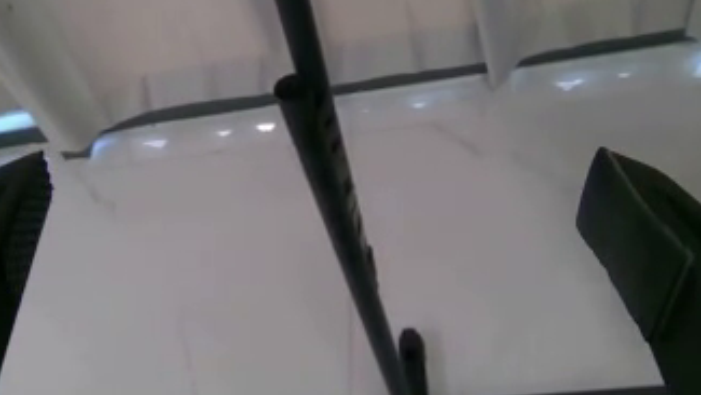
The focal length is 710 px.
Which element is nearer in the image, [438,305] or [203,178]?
[438,305]

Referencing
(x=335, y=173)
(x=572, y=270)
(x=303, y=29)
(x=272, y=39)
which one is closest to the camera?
(x=303, y=29)

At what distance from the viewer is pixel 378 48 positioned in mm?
1483

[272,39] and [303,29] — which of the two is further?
[272,39]

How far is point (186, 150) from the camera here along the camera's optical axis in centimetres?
153.5

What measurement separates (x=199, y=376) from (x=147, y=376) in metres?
0.098

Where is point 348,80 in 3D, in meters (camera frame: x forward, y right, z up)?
(1.516, -0.007, 0.249)

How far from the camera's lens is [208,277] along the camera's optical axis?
1.320 meters

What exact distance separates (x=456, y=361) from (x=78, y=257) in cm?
78.5

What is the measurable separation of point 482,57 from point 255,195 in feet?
1.770

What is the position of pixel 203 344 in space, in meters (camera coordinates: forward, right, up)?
(1.232, -0.261, -0.262)

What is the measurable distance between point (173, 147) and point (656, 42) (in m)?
1.014

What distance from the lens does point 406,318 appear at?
1200 mm

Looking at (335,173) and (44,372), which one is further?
(44,372)

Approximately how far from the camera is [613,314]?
45.03 inches

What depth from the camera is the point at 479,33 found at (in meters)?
1.381

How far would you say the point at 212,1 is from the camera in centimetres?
137.4

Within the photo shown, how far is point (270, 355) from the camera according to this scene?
1.200 metres

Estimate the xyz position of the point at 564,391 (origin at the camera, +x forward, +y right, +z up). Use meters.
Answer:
(1.084, 0.312, -0.288)

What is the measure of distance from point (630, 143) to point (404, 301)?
50.7cm

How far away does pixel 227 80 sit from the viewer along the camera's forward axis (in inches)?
60.54

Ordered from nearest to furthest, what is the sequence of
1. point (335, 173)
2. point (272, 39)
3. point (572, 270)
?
1. point (335, 173)
2. point (572, 270)
3. point (272, 39)

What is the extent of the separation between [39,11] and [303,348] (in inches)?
33.27
